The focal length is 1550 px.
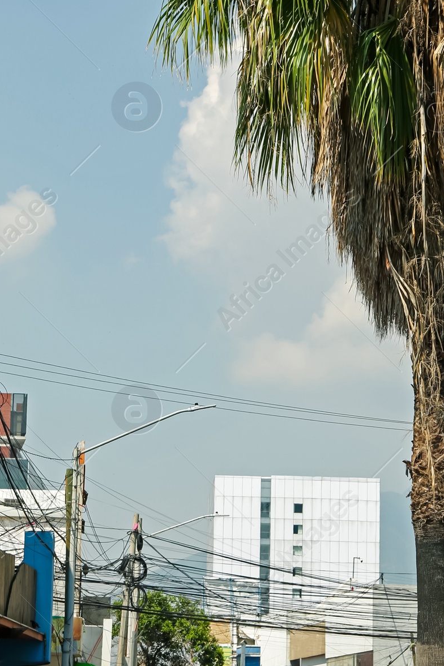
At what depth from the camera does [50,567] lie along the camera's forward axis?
45.4 m

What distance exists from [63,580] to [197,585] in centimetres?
1871

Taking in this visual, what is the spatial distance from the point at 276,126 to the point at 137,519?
32.8m

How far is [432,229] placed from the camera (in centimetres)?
1466

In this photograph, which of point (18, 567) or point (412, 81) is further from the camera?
point (18, 567)

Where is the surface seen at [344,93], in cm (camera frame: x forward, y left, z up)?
(1498, -119, 232)

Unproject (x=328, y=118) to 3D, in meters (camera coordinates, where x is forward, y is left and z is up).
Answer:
(14.86, -1.03, 2.07)

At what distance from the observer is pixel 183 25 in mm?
15471

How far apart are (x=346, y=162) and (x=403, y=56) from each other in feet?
4.00

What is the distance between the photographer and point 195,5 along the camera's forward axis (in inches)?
605

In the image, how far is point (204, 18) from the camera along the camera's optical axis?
50.3 feet

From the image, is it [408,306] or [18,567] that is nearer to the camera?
[408,306]

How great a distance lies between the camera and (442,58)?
14.4m

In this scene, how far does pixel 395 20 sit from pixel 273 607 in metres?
56.9

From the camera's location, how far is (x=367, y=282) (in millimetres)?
15345

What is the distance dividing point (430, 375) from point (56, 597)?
57.9 meters

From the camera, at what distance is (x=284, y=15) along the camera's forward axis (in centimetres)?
1436

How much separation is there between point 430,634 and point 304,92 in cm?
526

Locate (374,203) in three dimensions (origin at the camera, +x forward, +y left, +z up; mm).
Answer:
(14947, -1470, 1251)

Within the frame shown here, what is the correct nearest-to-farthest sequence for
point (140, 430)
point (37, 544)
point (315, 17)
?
point (315, 17) → point (140, 430) → point (37, 544)

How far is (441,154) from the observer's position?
14.6m

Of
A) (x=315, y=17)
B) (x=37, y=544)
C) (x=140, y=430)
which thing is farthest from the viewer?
(x=37, y=544)

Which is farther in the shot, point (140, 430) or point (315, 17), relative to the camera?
point (140, 430)
